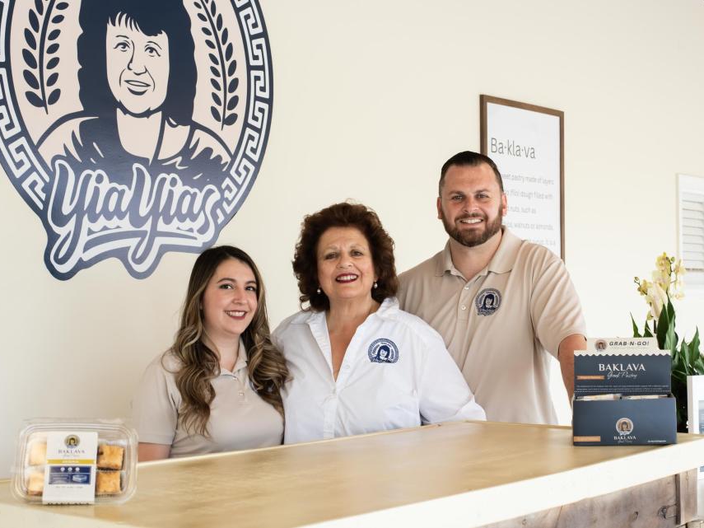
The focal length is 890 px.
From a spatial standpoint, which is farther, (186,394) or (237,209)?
(237,209)

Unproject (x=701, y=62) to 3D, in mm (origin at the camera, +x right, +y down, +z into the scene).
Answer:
(2552, -1471, 6490)

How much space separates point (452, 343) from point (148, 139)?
1283 mm

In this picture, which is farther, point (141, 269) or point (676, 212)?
point (676, 212)

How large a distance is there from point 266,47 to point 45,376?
1531 mm

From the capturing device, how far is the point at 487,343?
2874 mm

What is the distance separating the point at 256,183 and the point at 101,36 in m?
0.82

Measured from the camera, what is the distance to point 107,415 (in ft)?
10.0

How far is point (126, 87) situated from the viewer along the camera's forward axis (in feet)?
10.1

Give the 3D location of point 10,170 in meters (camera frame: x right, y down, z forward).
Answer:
(-1.07, -0.30, 2.79)

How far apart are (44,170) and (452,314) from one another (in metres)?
1.41

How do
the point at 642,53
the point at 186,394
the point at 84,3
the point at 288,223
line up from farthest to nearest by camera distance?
the point at 642,53, the point at 288,223, the point at 84,3, the point at 186,394

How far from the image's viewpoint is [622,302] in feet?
18.4

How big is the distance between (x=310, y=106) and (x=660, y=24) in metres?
3.35

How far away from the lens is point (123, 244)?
309 centimetres

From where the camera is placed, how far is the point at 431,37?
14.1ft

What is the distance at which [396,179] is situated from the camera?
4125 millimetres

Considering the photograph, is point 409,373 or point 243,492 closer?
point 243,492

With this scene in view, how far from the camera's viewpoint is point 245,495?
54.9 inches

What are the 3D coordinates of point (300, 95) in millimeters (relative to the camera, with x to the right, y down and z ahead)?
(-213, -702, 3712)

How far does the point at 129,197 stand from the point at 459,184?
1.14m

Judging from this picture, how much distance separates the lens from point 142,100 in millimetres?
3129

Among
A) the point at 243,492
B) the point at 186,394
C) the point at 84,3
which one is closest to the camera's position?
the point at 243,492
